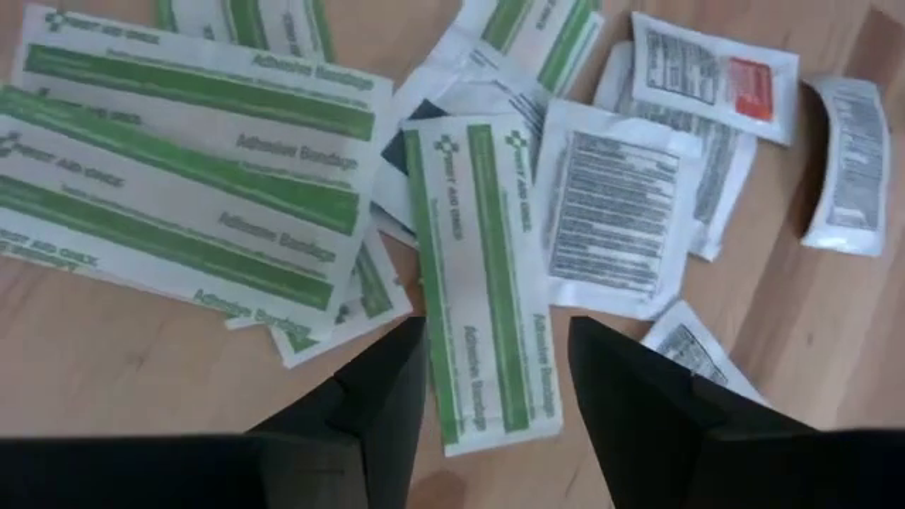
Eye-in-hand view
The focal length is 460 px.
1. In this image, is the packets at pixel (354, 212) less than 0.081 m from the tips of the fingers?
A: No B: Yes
B
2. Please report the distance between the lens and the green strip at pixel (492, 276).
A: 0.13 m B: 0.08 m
A
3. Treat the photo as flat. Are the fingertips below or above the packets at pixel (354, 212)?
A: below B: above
A
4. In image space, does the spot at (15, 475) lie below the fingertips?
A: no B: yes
B
